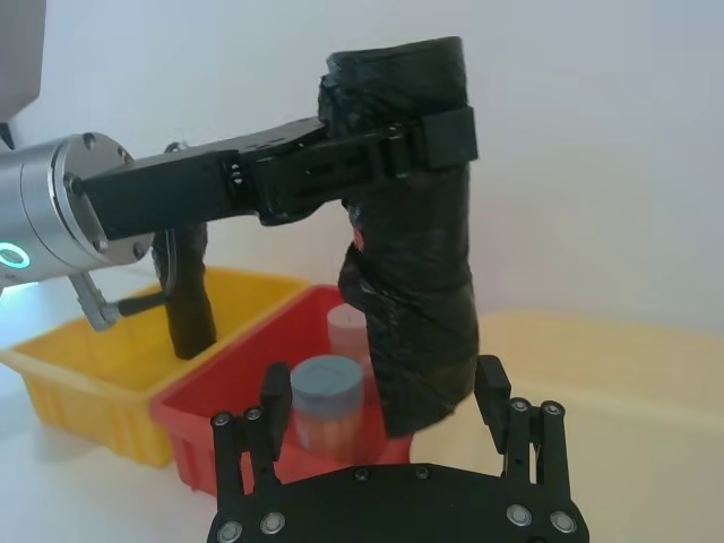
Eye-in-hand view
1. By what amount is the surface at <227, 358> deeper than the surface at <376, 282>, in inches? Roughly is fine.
7 inches.
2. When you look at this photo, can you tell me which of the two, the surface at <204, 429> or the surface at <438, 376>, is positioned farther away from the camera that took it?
The surface at <204, 429>.
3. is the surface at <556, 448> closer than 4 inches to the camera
No.
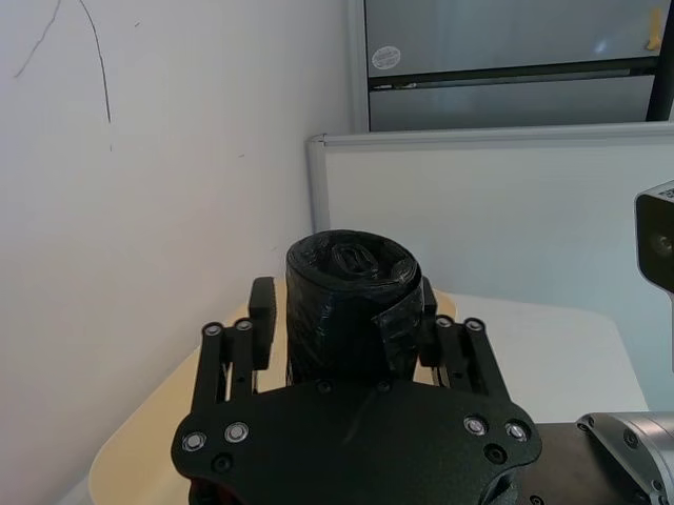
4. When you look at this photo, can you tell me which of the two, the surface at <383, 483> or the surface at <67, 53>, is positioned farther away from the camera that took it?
The surface at <67, 53>.
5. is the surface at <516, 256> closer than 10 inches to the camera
No.
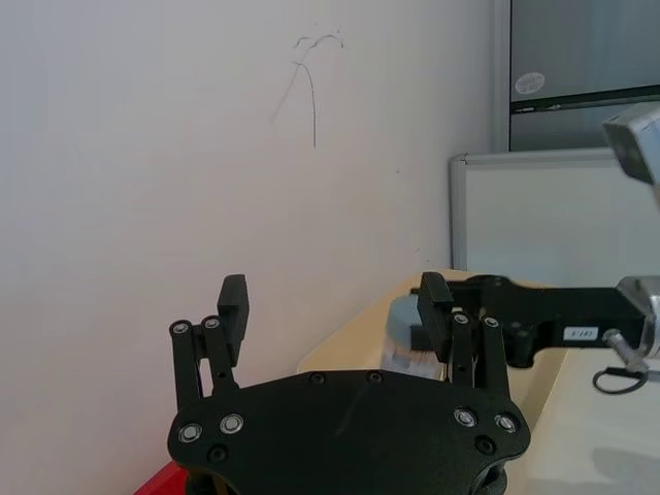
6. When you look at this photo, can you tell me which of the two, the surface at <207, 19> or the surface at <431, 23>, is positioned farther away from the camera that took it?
The surface at <431, 23>.
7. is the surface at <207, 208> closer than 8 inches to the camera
No.
